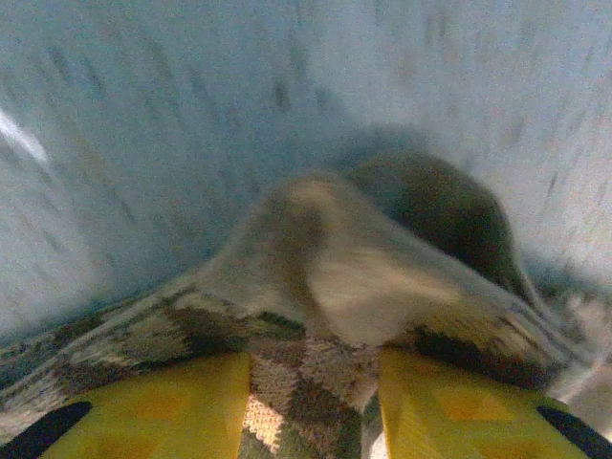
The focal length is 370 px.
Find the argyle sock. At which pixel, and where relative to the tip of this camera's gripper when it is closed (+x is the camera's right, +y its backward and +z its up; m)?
[316, 287], offset (0.001, 0.019, 0.023)

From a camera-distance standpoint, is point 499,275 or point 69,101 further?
point 499,275

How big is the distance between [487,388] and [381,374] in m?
0.024

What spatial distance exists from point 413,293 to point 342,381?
32 millimetres

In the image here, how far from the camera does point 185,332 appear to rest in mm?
76

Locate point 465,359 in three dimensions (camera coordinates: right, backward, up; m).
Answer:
(0.034, -0.080, -0.028)

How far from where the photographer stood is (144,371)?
0.075m

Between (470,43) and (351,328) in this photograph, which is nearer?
(470,43)

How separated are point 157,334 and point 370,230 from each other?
0.047 meters

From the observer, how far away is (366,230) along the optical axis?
68 mm

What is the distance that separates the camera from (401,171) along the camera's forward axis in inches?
2.78

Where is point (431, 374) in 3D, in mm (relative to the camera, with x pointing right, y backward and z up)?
(25, -73, -29)

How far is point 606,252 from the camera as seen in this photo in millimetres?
110

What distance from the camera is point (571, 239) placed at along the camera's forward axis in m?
0.101

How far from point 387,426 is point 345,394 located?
1.3 centimetres

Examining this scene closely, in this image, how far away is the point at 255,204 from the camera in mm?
68

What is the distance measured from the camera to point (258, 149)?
0.203ft
